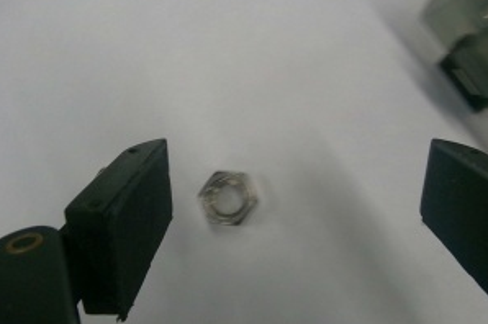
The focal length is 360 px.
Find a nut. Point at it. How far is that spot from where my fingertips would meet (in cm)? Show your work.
Where the fingertips would meet: at (290, 172), depth ≈ 11.2 cm
Nut: at (228, 197), depth ≈ 14.9 cm
Ahead = object depth - fingertip depth = 14.9 - 11.2 = 3.7 cm
Right of the fingertips ≈ -2.3 cm
Down from the fingertips ≈ 1.3 cm
Distance = sqrt(ahead^2 + right^2 + down^2) = sqrt(3.7^2 + (-2.3)^2 + 1.3^2) = 4.5 cm
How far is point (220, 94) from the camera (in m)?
0.159
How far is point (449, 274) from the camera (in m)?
0.136
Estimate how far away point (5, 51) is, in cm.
17.3
